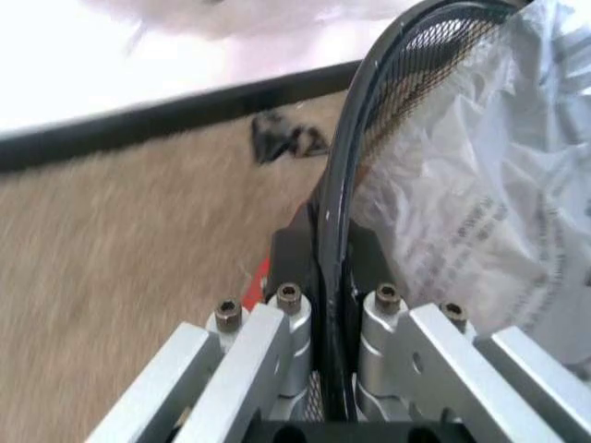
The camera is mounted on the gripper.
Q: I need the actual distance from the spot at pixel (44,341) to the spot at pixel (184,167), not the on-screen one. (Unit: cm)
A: roughly 20.2 centimetres
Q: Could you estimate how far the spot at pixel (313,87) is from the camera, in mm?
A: roughly 463 millimetres
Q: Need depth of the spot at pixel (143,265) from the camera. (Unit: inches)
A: roughly 13.6 inches
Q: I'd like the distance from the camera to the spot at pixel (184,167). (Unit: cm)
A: roughly 39.1 centimetres
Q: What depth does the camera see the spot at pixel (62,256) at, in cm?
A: roughly 31.9 centimetres
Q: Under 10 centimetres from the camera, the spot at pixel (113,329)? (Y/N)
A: N
